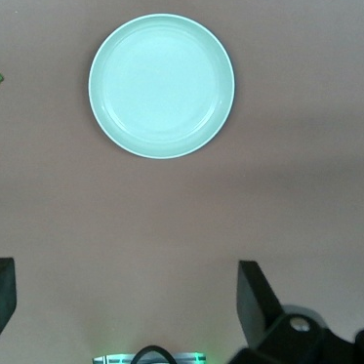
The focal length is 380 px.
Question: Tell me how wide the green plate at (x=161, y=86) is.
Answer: 7.9 inches.

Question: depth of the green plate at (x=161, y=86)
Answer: 21.0 inches.

